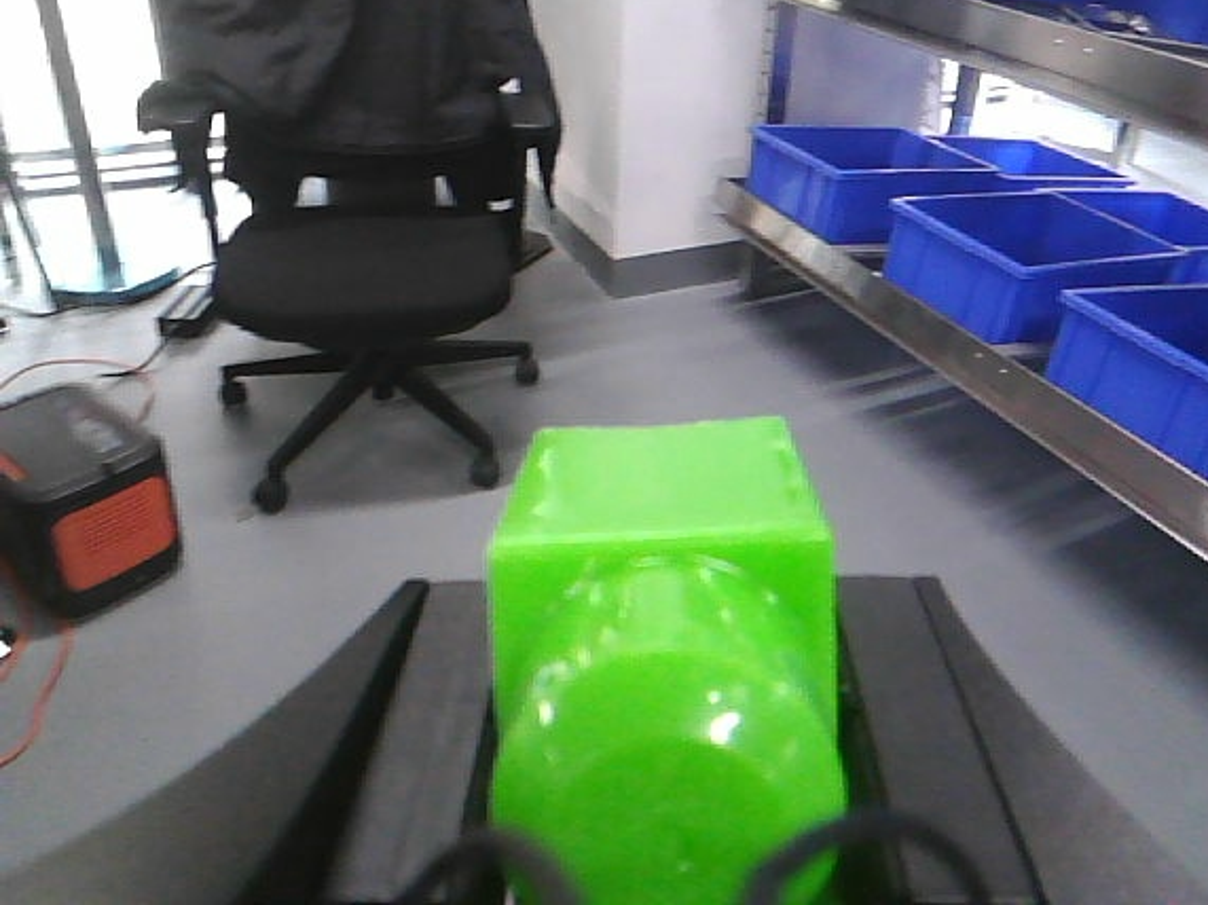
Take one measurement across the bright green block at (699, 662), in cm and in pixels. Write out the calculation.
Real size ~ 3.1 cm
Edges: (495, 672), (838, 656)
Size in pixels = sqrt((838 - 495)**2 + (672 - 656)**2) = 343 px
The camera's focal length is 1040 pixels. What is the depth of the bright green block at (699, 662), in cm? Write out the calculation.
Depth = focal length * real size / size in pixels = 1040 * 3.1 / 343 = 9.4 cm
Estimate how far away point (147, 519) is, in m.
1.610
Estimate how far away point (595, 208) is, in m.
2.563
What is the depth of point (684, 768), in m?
0.080
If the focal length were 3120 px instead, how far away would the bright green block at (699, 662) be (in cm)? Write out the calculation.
Depth = focal length * real size / size in pixels = 3120 * 3.1 / 343 = 28.2 cm
